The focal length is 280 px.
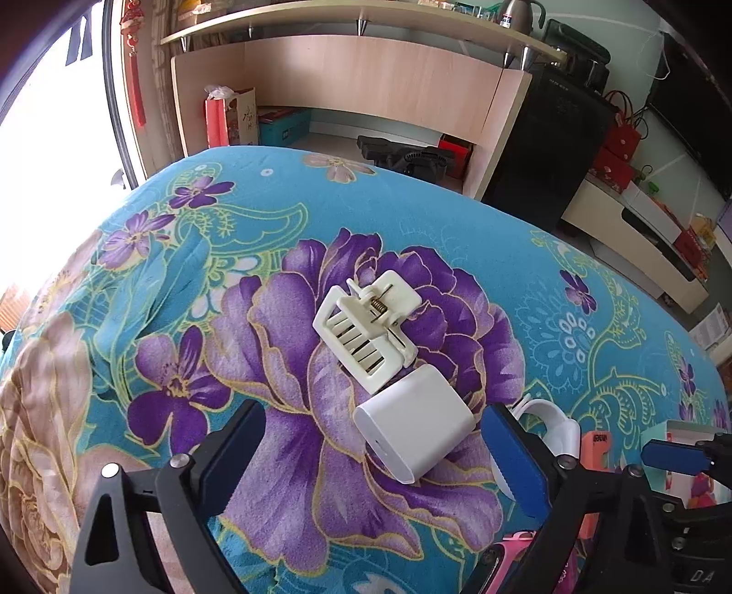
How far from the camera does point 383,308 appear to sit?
0.400ft

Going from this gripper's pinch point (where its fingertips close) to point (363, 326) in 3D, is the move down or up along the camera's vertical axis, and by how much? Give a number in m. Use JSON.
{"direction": "up", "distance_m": 0.033}

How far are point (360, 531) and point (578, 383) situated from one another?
0.563 feet

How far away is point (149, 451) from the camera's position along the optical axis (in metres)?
0.100

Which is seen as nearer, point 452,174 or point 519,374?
point 519,374

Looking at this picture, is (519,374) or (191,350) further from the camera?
(519,374)

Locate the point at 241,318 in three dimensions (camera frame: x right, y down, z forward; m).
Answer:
(-0.074, -0.002, 0.149)

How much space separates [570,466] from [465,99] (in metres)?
1.266

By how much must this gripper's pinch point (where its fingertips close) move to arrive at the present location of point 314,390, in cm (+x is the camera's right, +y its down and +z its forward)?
(-2.8, 0.0, 0.5)

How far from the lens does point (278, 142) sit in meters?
1.093

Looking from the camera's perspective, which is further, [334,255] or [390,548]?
[334,255]

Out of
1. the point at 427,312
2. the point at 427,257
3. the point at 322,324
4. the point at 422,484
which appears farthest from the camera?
the point at 427,257

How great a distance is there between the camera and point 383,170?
268mm

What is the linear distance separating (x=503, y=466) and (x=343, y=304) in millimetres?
89

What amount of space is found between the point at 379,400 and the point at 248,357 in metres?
0.073

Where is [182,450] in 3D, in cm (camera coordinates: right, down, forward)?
(-9.3, 6.3, 10.6)

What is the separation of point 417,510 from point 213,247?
0.683 feet

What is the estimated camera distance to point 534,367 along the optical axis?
0.161 meters

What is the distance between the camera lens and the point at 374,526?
104mm

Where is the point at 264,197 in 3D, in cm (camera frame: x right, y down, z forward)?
(-9.3, -10.8, 21.4)

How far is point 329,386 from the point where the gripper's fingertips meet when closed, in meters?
0.022

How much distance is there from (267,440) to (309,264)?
0.370 feet

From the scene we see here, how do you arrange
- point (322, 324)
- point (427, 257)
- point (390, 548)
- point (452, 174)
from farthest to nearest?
point (452, 174) > point (427, 257) > point (322, 324) > point (390, 548)

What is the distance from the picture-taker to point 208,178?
225 millimetres

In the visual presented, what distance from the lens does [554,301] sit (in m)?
0.193

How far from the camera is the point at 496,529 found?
0.106 metres

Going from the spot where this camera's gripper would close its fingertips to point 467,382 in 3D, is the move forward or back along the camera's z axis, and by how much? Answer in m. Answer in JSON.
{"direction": "forward", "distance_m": 0.021}
